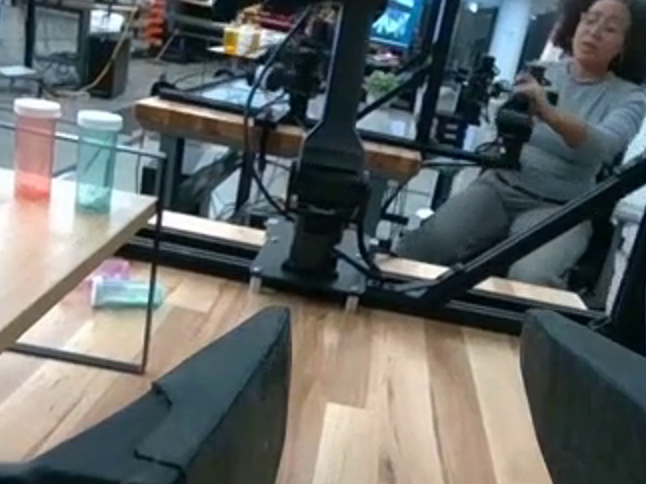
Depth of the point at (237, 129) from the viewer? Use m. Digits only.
1.727

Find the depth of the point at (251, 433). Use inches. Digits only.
3.1

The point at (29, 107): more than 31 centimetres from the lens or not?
yes

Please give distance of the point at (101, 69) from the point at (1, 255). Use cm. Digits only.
502.1

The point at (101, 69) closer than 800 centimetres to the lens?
yes

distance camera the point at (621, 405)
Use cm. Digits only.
7.3

